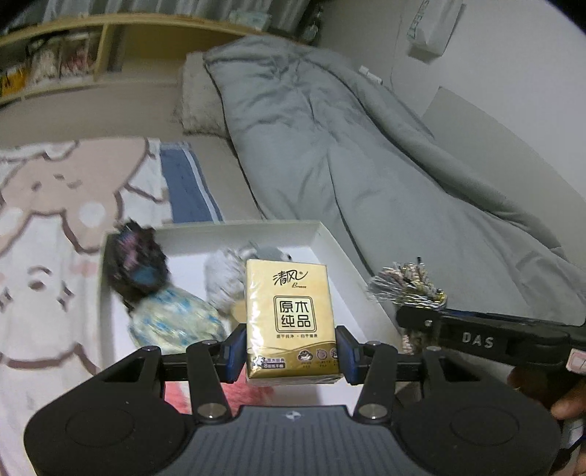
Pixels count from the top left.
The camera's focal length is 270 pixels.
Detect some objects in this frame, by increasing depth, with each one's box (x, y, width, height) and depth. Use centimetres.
1. red cloth: [165, 367, 109, 48], 21.1 cm
2. dark crumpled plastic wrapper: [104, 220, 65, 90], 25.4 cm
3. gray white plush toy: [204, 243, 88, 72], 30.3 cm
4. white storage box: [99, 221, 302, 191], 34.1 cm
5. gray blanket: [205, 36, 381, 289], 54.7 cm
6. beige pillow: [177, 52, 50, 86], 64.4 cm

